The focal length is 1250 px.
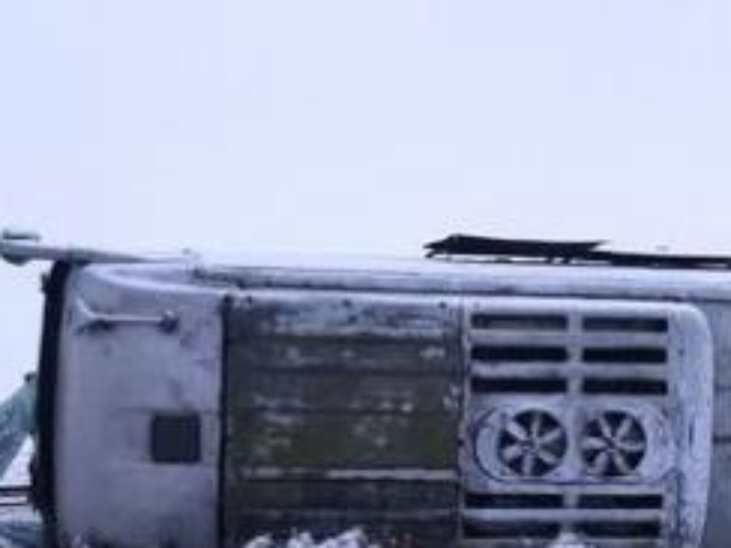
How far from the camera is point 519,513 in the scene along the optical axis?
24.6 ft

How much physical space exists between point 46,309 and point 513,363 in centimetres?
291

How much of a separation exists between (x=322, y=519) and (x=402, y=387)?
0.92 m

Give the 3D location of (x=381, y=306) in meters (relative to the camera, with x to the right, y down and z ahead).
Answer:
(0.10, 0.20, 7.45)

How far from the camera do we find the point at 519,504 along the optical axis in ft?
24.9

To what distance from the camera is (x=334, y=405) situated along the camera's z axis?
7.37 m

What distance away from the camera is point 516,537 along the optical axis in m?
7.53

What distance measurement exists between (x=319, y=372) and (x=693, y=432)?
2.32m

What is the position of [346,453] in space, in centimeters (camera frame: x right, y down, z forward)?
(-12, 107, 737)

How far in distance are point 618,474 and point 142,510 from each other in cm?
289

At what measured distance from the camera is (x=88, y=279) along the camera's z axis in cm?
750

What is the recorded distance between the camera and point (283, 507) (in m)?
7.33

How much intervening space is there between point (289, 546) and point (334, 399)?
972 millimetres

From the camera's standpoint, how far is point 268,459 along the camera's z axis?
289 inches

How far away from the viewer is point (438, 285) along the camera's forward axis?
7.69 m

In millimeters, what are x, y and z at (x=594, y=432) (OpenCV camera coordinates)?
(1388, 971, 7575)

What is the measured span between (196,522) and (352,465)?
0.98 metres

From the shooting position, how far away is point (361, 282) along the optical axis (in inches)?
299
